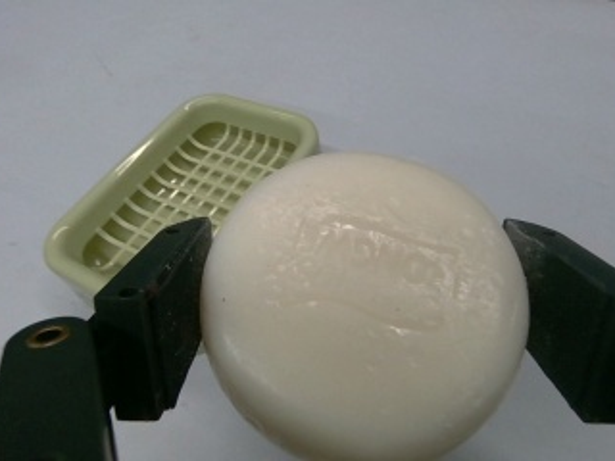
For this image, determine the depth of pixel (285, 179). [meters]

0.09 meters

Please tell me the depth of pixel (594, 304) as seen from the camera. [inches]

3 inches

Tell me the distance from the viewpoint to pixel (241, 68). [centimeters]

30 centimeters

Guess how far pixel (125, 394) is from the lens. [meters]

0.07 meters

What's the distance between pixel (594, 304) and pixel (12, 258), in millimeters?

254 millimeters

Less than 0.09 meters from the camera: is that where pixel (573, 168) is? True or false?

false

